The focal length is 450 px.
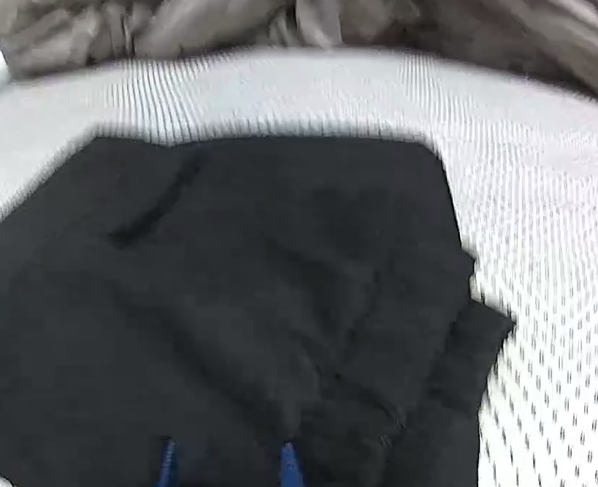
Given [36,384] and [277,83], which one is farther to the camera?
[277,83]

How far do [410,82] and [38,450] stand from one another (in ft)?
1.83

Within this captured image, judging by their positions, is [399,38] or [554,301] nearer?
[554,301]

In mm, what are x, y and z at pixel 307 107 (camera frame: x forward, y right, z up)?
(471, 13, 146)

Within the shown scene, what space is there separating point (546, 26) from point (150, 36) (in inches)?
23.63

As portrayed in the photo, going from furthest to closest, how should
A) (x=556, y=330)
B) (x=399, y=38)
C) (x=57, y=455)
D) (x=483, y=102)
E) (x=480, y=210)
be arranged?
(x=399, y=38) → (x=483, y=102) → (x=480, y=210) → (x=556, y=330) → (x=57, y=455)

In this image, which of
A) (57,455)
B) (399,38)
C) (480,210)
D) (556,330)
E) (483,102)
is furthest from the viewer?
(399,38)

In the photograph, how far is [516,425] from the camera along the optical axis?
167 mm

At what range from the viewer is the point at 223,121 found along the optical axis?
456 millimetres

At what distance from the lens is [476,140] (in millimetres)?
403

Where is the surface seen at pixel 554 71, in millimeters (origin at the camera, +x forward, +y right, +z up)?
(614, 420, 298)

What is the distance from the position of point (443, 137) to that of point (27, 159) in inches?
17.35

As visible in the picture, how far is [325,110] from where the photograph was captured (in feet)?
1.53

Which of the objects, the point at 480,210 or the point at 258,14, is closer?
the point at 480,210

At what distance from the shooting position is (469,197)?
1.029 ft

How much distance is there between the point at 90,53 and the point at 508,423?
2.601ft

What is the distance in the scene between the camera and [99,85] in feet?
2.15

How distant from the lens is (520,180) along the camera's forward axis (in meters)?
0.34

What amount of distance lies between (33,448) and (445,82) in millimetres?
592

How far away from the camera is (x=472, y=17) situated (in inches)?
24.27

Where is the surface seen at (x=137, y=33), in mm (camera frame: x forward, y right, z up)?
(653, -242, 357)

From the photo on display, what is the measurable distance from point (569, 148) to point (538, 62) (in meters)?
0.30

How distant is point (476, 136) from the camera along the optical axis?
0.41m
